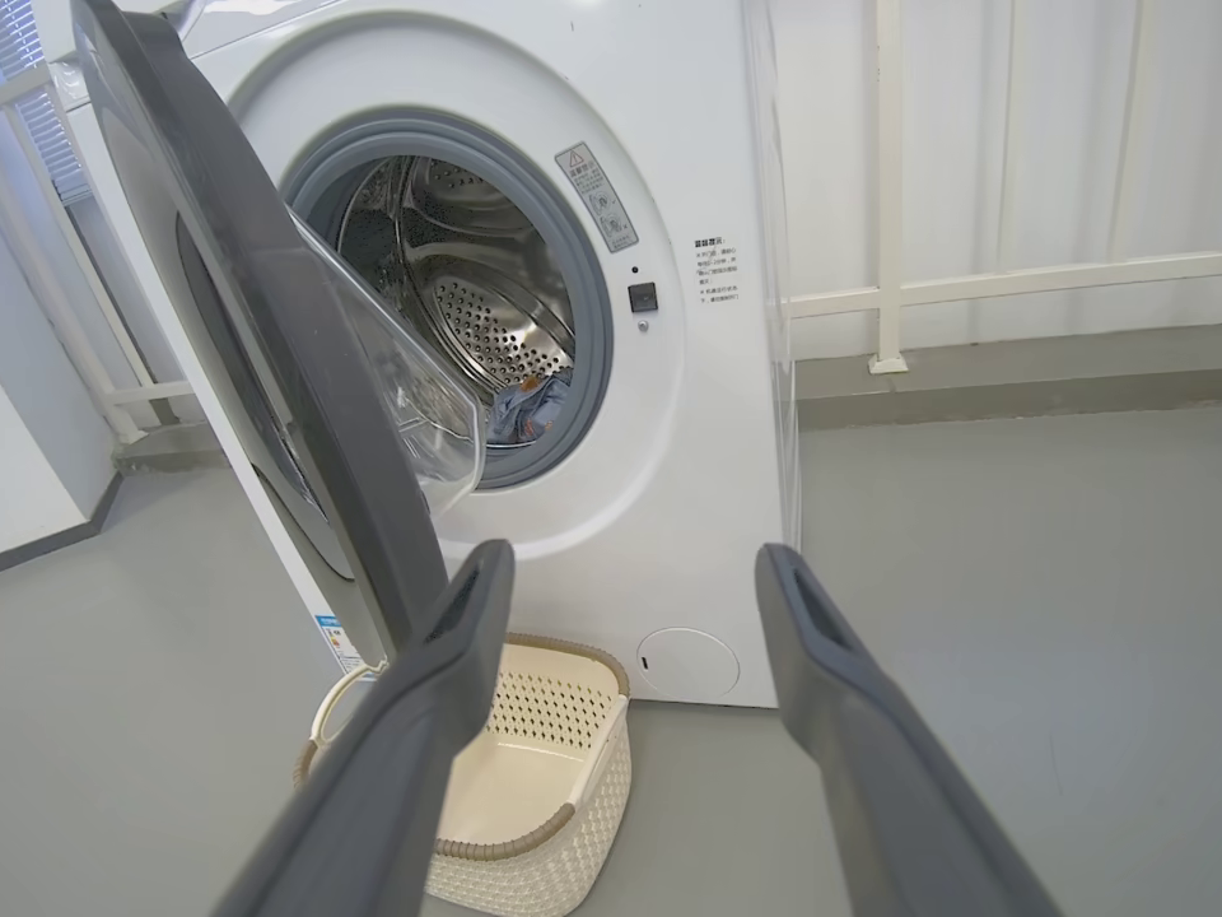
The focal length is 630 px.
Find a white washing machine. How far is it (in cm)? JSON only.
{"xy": [517, 150], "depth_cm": 46.0}
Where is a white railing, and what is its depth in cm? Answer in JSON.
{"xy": [115, 399], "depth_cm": 176.2}
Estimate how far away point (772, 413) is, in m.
0.48
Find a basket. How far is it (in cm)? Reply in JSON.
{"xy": [545, 766], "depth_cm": 63.9}
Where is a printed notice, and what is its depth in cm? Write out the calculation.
Position in the image: (579, 167)
Edge pixels: (569, 149), (627, 246)
Span in the image = sqrt((627 - 569)^2 + (246 - 149)^2) = 113 px
Physical span: about 7.9 cm
Distance = focal length * physical span / span in the image = 630 * 7.9 / 113 = 44.0 cm
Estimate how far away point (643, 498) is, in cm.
54.7
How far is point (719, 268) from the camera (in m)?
0.44
